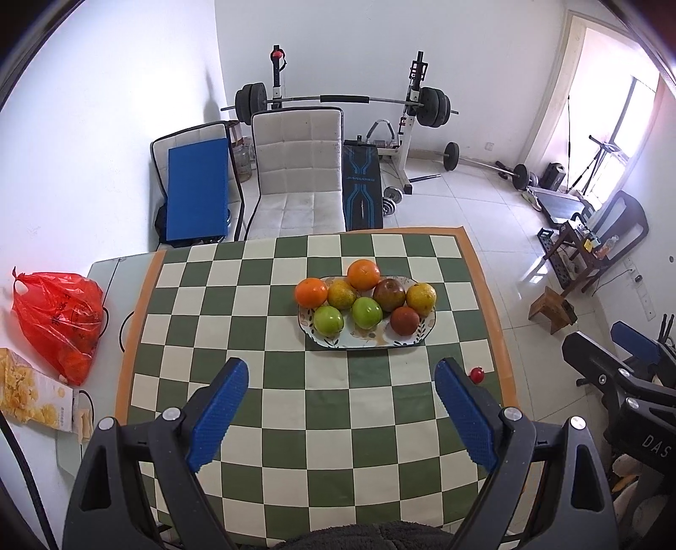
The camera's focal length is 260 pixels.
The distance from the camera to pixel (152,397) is 40 centimetres.
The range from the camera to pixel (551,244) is 168 centimetres.
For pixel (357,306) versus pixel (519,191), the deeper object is pixel (519,191).
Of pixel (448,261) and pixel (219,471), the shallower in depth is pixel (219,471).
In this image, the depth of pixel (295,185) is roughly 115 centimetres.
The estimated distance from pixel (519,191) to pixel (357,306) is 271 centimetres.
